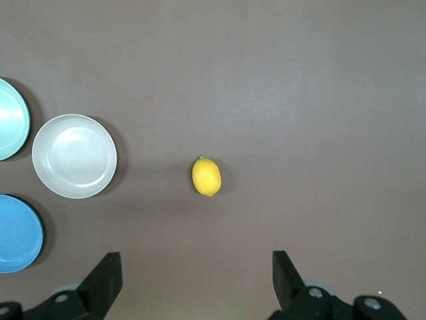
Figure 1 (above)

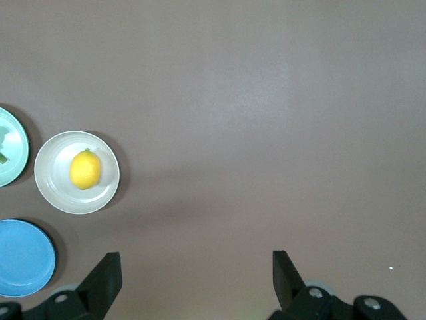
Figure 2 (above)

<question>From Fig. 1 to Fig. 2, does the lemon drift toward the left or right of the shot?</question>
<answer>left</answer>
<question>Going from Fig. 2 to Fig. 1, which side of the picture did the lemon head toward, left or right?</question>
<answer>right</answer>
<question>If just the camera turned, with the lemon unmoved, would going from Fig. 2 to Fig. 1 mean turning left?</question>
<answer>yes</answer>
